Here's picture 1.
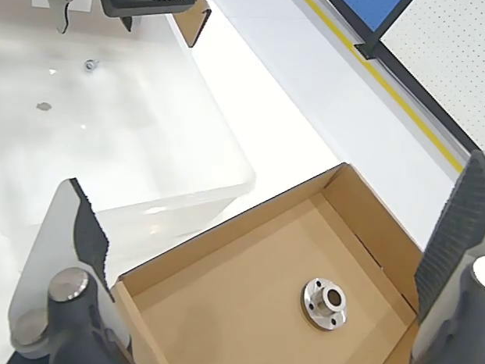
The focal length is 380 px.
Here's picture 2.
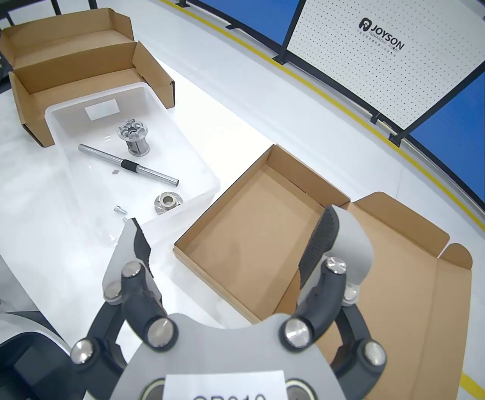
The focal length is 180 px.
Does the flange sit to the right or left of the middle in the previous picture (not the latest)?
Right
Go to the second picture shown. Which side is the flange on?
Left
